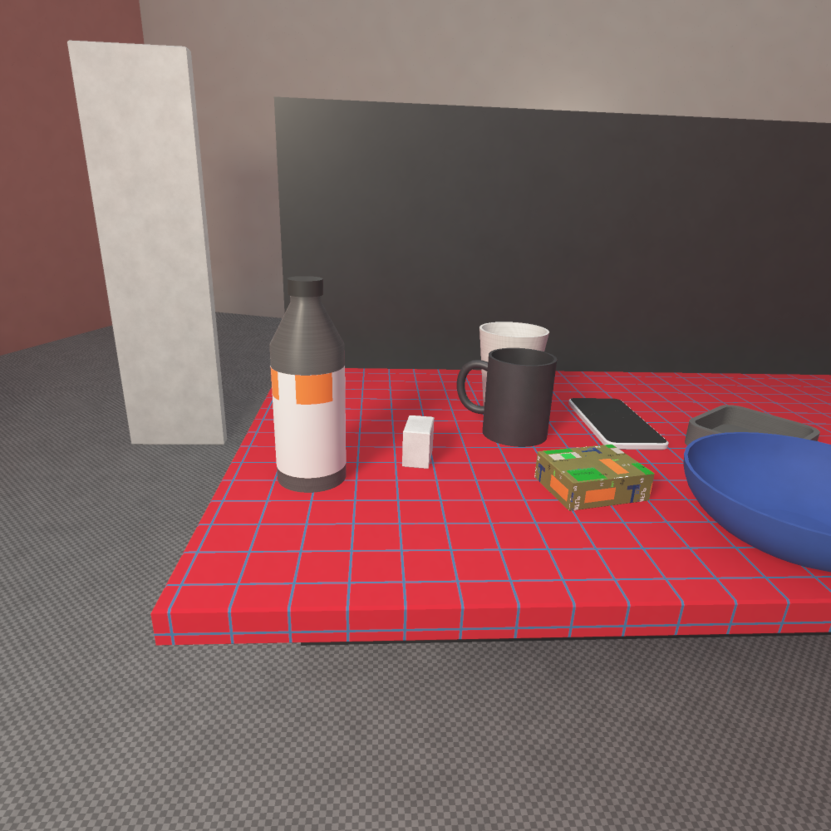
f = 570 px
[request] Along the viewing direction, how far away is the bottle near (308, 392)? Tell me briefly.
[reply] Looks like 48.8 centimetres.
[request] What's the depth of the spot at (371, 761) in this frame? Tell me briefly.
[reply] The spot at (371, 761) sits about 99.0 centimetres away.
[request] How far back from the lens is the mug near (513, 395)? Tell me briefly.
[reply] Depth: 61.4 centimetres.
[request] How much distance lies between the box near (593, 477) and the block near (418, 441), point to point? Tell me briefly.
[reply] That's roughly 16.8 centimetres.
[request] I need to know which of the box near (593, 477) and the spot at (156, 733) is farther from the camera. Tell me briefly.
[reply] I'd go with the spot at (156, 733).
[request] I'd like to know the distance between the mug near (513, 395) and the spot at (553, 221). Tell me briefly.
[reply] About 46.4 centimetres.
